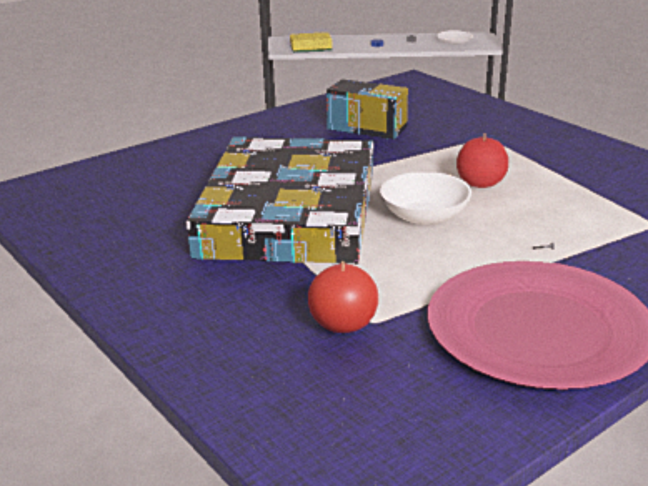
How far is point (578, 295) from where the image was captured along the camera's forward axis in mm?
972

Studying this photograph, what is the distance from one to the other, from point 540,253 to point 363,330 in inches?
11.29

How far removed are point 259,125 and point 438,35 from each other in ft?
3.222

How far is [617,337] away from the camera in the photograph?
0.895 meters

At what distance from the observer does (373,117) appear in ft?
4.683

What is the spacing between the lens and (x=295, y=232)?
3.443 feet

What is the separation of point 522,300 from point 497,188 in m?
0.315

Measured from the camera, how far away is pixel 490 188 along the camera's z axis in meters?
1.248

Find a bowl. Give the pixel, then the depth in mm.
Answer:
(425, 197), 1209 mm

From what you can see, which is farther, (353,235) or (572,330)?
(353,235)

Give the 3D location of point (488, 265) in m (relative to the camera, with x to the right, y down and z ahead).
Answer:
(0.204, 0.028, 1.021)

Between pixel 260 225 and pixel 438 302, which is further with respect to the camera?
pixel 260 225

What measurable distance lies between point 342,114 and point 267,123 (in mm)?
145

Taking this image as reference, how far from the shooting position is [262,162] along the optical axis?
47.87 inches

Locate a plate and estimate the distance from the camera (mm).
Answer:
(542, 323), 928 mm

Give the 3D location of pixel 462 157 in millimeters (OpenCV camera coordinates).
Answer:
(204, -127, 1224)

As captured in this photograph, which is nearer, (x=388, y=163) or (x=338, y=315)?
(x=338, y=315)

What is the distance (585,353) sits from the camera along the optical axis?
877 mm

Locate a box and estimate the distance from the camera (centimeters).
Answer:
(367, 109), 142.6 centimeters

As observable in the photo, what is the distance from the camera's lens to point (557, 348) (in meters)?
0.886
